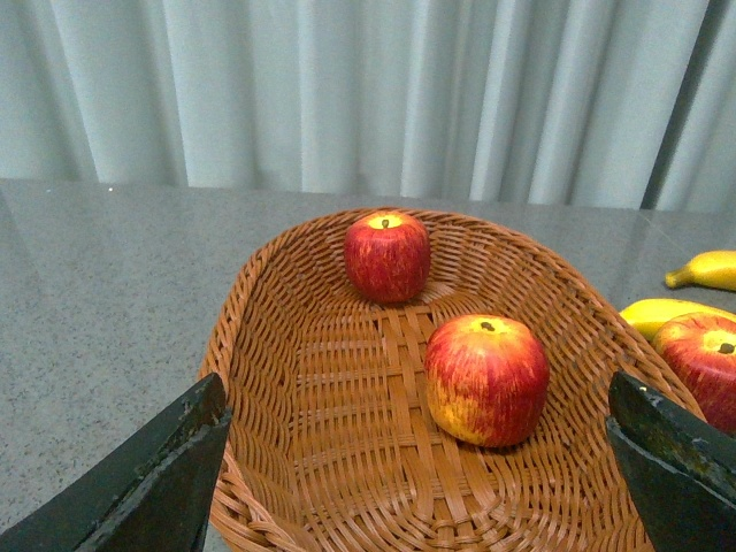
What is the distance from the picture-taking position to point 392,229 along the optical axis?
34.5cm

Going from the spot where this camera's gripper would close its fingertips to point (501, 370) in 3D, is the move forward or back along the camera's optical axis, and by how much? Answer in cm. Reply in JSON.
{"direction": "forward", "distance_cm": 12.6}

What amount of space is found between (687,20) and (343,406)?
1.915 feet

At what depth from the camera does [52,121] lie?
2.130 feet

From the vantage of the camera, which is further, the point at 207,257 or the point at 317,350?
the point at 207,257

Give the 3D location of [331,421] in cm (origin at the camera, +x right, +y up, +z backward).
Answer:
(-2.1, -8.2, -27.1)

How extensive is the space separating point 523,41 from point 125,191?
56.2 cm

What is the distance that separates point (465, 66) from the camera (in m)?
0.594

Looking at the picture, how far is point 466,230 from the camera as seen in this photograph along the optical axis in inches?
15.75

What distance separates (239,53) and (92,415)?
49.3cm

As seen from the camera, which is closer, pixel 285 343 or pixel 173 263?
pixel 285 343

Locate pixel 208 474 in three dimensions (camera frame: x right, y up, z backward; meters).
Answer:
(-0.031, -0.037, -0.089)

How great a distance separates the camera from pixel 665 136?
1.991 ft

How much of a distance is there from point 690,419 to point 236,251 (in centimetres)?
45.0

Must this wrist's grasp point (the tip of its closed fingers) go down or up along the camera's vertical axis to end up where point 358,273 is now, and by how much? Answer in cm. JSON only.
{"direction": "up", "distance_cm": 2.9}

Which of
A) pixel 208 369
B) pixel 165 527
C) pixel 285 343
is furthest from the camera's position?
pixel 285 343

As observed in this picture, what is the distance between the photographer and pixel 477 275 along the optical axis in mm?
393

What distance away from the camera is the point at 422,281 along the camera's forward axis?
36.3cm

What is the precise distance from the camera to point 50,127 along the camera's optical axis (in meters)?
0.650

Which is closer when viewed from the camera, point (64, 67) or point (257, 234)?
point (257, 234)

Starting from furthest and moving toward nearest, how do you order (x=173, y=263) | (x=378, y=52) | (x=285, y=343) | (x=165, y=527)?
(x=378, y=52) → (x=173, y=263) → (x=285, y=343) → (x=165, y=527)

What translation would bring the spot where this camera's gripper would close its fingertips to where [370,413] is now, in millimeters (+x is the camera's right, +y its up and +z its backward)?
(-7, -58, -177)

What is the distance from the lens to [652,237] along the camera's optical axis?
22.02 inches

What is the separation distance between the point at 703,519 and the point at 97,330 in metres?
0.390

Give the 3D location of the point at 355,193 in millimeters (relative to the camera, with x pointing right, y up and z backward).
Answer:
(-17, 130, -672)

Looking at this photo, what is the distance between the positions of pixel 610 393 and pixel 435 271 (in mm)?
315

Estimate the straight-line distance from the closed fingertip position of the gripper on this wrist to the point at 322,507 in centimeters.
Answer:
15.3
